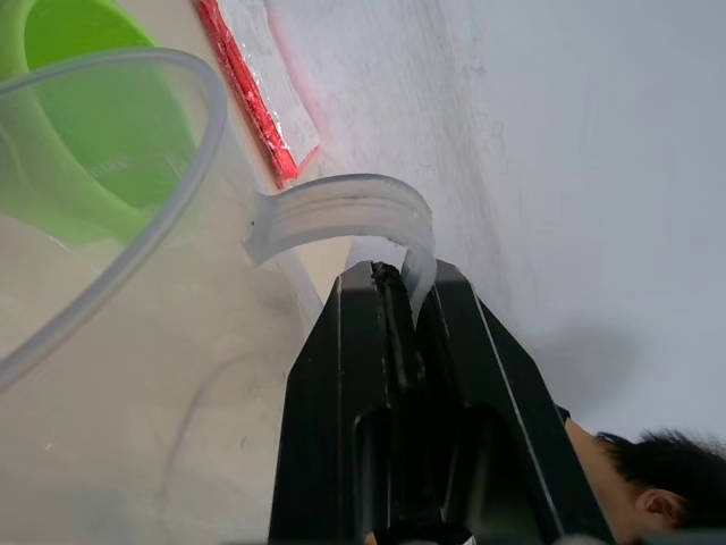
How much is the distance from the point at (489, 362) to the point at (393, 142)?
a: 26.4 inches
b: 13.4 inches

a

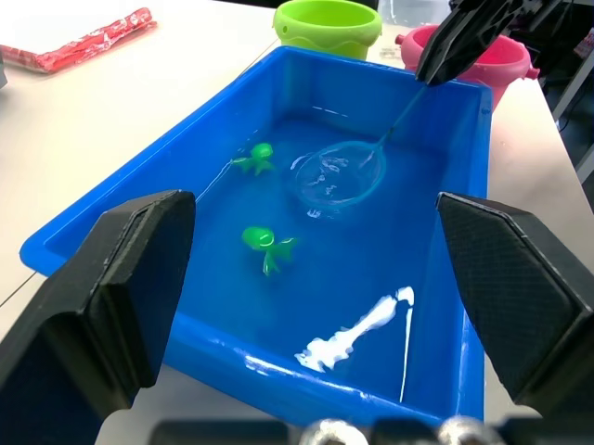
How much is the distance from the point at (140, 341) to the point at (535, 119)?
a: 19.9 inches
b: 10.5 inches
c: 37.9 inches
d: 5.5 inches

a

